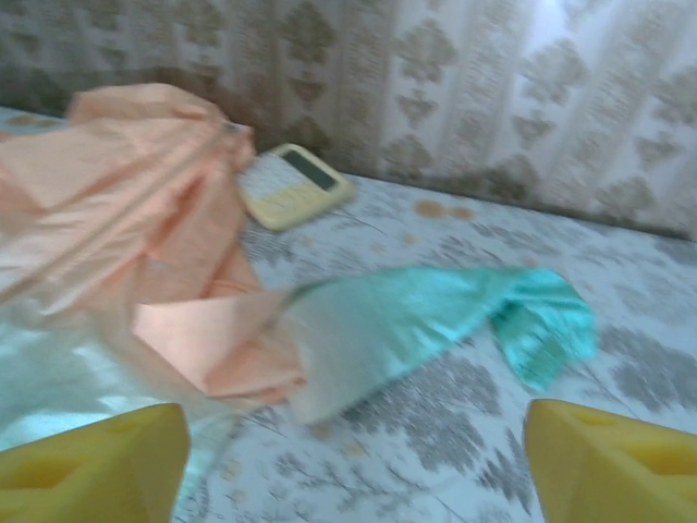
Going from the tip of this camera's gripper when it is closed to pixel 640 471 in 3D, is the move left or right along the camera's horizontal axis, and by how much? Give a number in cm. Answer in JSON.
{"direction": "right", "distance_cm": 4.1}

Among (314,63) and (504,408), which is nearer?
(504,408)

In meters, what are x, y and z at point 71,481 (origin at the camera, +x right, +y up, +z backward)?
(-0.042, -0.033, -0.062)

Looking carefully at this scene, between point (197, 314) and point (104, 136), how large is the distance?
11.15 inches

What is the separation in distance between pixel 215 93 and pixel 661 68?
532 mm

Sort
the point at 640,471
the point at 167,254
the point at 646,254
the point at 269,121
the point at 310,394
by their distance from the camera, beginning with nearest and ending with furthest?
the point at 640,471, the point at 310,394, the point at 167,254, the point at 646,254, the point at 269,121

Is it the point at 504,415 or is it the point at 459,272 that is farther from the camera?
the point at 459,272

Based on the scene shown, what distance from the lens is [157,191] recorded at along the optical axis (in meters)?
0.450

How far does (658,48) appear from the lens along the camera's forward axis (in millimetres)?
425

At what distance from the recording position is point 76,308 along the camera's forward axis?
37.5 cm

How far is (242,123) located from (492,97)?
33.9 centimetres

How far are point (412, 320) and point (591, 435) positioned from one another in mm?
323

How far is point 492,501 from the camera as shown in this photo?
0.297m

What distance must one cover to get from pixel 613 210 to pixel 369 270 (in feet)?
1.139

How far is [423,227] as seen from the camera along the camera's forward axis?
20.05 inches

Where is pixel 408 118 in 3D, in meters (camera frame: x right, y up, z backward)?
(0.073, 0.181, -0.538)

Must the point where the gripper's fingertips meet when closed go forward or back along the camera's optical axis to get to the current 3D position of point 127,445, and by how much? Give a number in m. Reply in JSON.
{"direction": "back", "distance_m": 0.021}

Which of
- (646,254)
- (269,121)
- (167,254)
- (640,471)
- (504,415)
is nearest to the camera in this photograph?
(640,471)

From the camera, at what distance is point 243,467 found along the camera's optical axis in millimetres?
303

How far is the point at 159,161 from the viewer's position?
0.458m

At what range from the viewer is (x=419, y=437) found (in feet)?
1.073

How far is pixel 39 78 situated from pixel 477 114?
2.126 feet

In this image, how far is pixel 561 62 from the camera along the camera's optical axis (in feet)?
1.494

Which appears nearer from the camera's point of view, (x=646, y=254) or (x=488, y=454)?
(x=488, y=454)

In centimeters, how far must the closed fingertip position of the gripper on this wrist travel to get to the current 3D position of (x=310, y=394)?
21.8

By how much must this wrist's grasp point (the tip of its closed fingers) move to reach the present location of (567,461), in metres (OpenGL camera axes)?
(0.038, -0.001, 0.017)

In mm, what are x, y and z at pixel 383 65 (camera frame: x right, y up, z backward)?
(38, 232, -503)
